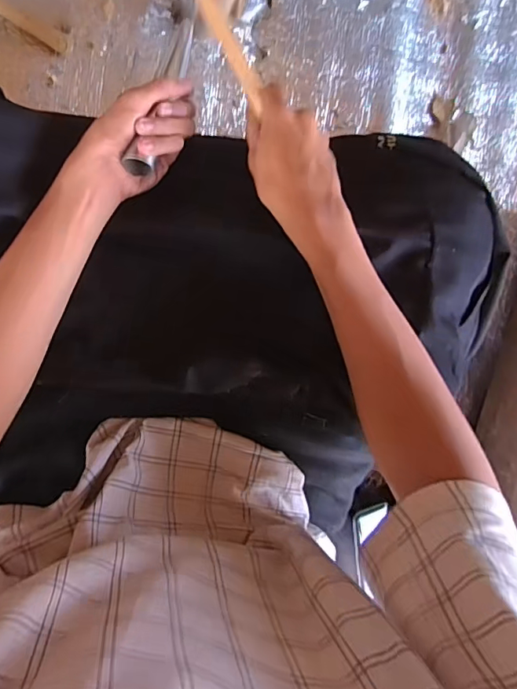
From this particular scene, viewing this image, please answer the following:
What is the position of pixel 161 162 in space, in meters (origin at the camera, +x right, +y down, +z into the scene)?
(-0.096, -0.181, 0.445)

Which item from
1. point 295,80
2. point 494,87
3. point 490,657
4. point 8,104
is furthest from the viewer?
point 494,87

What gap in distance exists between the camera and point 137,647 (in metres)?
0.260

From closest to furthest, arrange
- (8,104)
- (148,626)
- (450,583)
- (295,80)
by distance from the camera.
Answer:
(148,626) < (450,583) < (8,104) < (295,80)

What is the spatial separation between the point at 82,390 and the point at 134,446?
0.227 feet

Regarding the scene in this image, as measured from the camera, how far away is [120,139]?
0.405 metres

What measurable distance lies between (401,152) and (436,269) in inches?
5.08

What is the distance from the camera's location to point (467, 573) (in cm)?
34.6

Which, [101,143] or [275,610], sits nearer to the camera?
[275,610]

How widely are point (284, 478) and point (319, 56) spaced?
0.495m

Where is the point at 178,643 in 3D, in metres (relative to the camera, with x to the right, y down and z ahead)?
(-0.044, 0.147, 0.278)

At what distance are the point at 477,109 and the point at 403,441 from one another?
1.559 ft

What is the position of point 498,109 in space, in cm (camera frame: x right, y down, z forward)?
(31.4, -31.7, 64.8)

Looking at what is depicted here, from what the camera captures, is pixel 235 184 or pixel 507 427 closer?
pixel 235 184

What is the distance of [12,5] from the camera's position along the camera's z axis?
0.475 meters

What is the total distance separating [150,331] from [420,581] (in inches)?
11.05

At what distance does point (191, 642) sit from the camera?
284 mm

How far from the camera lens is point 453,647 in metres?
0.323

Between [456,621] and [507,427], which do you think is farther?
[507,427]

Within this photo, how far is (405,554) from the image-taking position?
0.384 meters

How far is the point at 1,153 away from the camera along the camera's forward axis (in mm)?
374

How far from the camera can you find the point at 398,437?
0.425 metres

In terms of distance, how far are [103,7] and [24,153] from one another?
27.3 cm
